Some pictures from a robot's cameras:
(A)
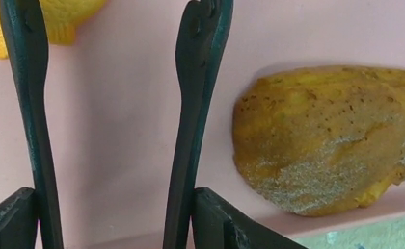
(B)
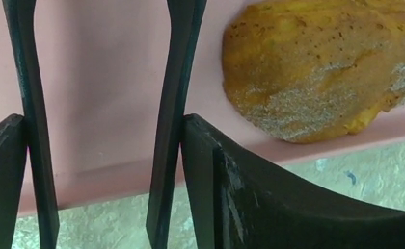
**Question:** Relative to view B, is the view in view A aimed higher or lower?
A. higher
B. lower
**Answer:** A

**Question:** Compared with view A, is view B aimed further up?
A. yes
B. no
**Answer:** B

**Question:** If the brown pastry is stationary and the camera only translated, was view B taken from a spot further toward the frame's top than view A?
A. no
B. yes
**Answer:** A

